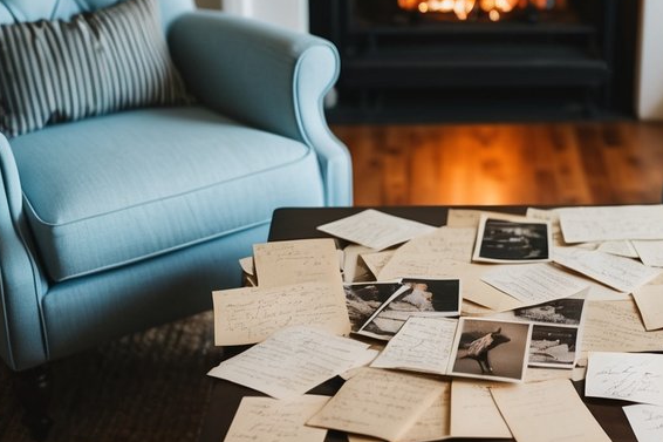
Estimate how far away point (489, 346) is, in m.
1.642
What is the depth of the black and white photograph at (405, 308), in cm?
174.6
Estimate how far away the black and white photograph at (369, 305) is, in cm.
176.8
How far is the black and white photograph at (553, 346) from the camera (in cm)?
164.8
